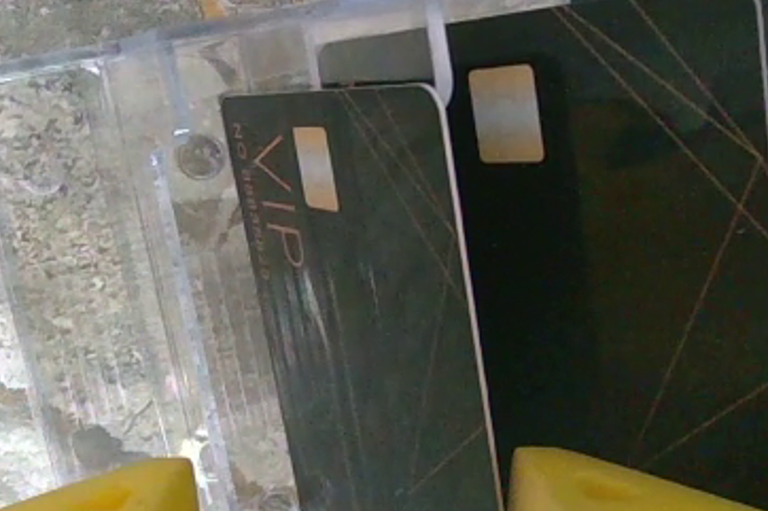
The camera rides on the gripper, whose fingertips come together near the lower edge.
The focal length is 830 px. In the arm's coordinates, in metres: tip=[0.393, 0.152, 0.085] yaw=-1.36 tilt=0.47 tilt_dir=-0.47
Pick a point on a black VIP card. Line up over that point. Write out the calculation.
Black VIP card: at (340, 168)
Spot straight below the gripper: (288, 400)
Gap right in the picture ≈ 0.002 m
Gap up in the picture ≈ 0.036 m
Picture right, in the arm's axes = (cos(yaw), sin(yaw)) = (cos(-1.36), sin(-1.36)) = (0.209, -0.978)
Picture up, in the arm's axes = (-sin(yaw), cos(yaw)) = (0.978, 0.209)
Move = gap right × picture right + gap up × picture up = 0.002 × (0.209, -0.978) + 0.036 × (0.978, 0.209) = (0.036, 0.006) m
Target = tip + move = (0.393, 0.152) + (0.036, 0.006) = (0.429, 0.158) m
Distance to move = √(0.036² + 0.006²) = 0.036 m
Already lined up (within 0.02 m)? 0.036 ≥ 0.02, so no
